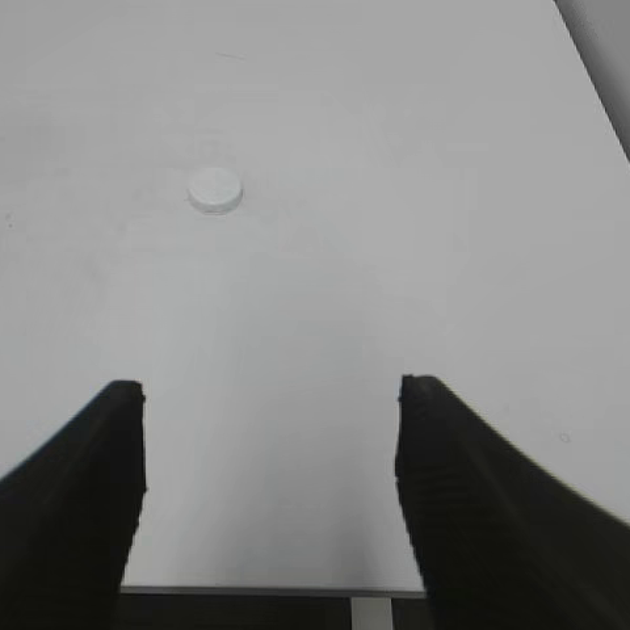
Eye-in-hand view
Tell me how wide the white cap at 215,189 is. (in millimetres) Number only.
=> 39
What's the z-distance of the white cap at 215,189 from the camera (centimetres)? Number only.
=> 48.1
